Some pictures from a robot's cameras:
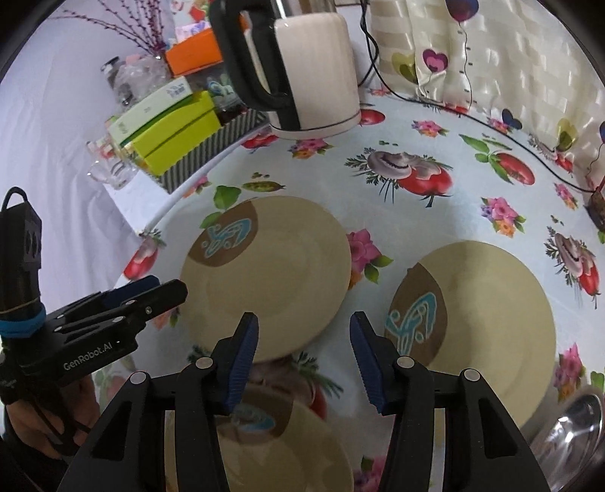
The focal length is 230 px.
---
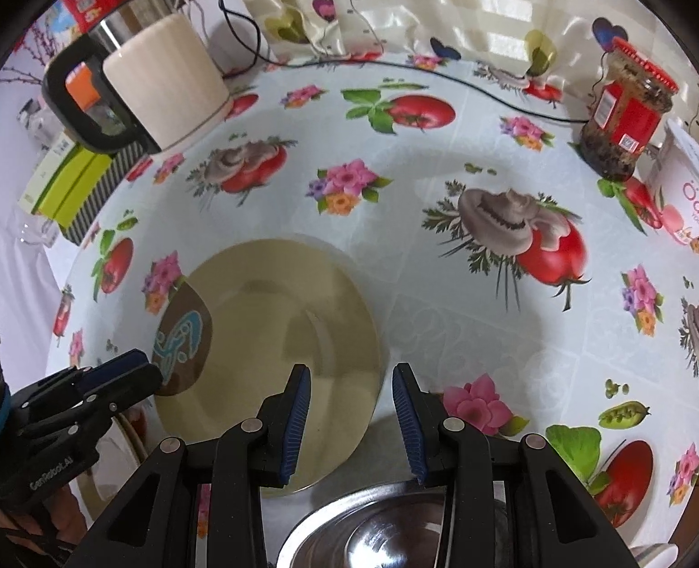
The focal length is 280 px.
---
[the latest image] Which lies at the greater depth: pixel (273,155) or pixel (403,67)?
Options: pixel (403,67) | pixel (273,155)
pixel (403,67)
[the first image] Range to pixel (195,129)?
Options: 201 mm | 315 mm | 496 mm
315 mm
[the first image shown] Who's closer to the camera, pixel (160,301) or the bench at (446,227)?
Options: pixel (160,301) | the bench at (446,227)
pixel (160,301)
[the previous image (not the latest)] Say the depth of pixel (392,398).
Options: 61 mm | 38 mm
61 mm
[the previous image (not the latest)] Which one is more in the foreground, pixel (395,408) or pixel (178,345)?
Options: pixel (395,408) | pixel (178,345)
pixel (395,408)
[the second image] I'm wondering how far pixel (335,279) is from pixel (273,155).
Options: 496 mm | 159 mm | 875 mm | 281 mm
159 mm
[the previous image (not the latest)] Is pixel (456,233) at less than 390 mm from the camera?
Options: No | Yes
Yes
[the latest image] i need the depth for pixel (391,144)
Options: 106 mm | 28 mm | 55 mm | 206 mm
206 mm
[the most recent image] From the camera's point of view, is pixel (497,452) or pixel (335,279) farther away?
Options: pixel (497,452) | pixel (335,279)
pixel (335,279)
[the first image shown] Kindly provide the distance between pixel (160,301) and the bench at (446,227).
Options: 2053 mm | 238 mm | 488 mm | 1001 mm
238 mm
